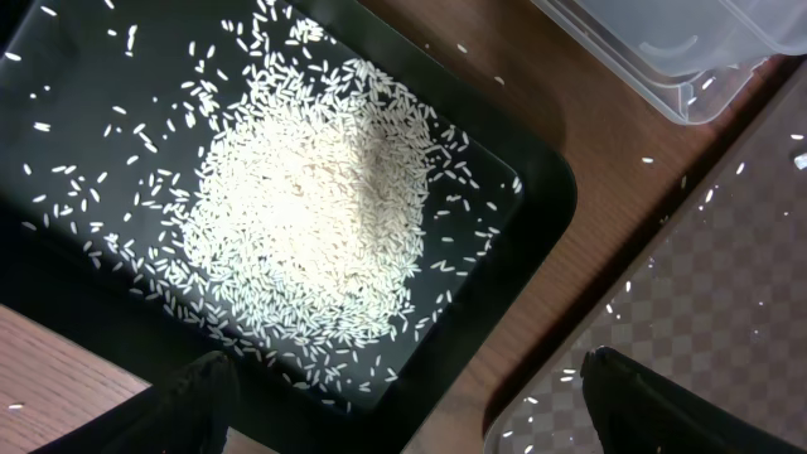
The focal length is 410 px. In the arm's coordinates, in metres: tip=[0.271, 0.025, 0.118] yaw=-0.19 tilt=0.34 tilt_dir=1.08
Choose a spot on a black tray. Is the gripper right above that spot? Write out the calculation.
Black tray: at (73, 298)
Going straight down, the gripper lands at: (380, 261)
Error right in the image ≈ -0.147 m
Error up in the image ≈ -0.014 m
Image right, in the arm's axes = (cos(yaw), sin(yaw)) = (cos(-0.19), sin(-0.19)) = (0.982, -0.189)
Image up, in the arm's axes = (-sin(yaw), cos(yaw)) = (0.189, 0.982)
Move = error right * image right + error up * image up = -0.147 * (0.982, -0.189) + (-0.014) * (0.189, 0.982) = (-0.147, 0.014) m
New position = tip + move = (0.271, 0.025) + (-0.147, 0.014) = (0.124, 0.039) m
Distance to move = sqrt((-0.147)^2 + 0.014^2) = 0.148 m
Lined up (within 0.02 m)? 0.148 >= 0.02, so no
